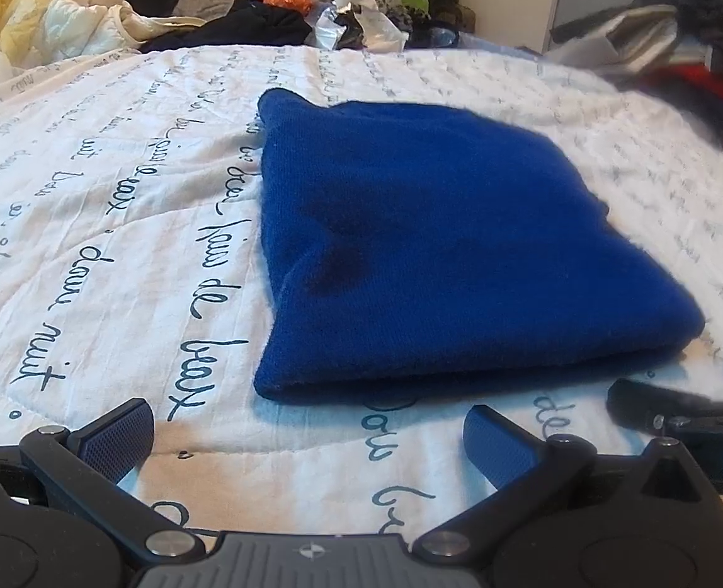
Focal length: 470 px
Which is closest to the camera between the spot at pixel (6,277) and the spot at pixel (625,493)?
Answer:
The spot at pixel (625,493)
Which is closest to the camera between the spot at pixel (140,512) and the spot at pixel (490,113)?
Answer:
The spot at pixel (140,512)
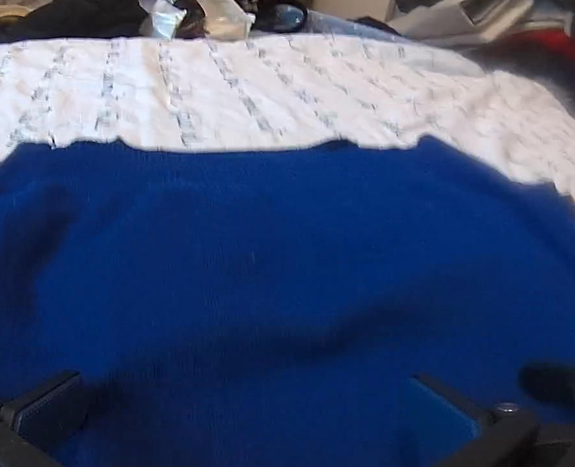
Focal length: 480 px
Which is closest to the camera between the spot at pixel (254,4) and the spot at pixel (566,268)?
Answer:
The spot at pixel (566,268)
Which is closest to the camera between the spot at pixel (334,166) and the spot at pixel (254,456)?
Answer:
The spot at pixel (254,456)
